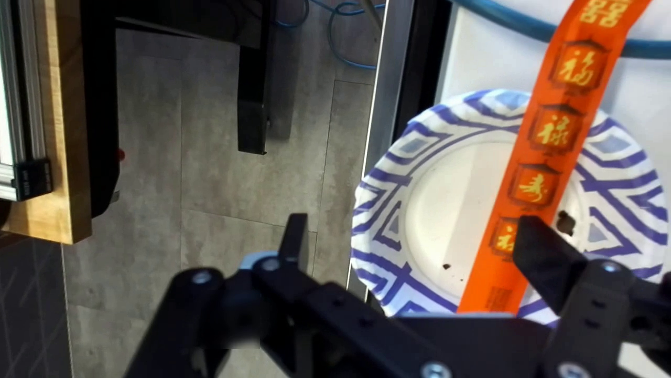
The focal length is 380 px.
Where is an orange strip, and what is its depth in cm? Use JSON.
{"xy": [585, 46], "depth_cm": 16.3}
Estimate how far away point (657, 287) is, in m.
0.113
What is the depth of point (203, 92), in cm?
115.1
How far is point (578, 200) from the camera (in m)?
0.214
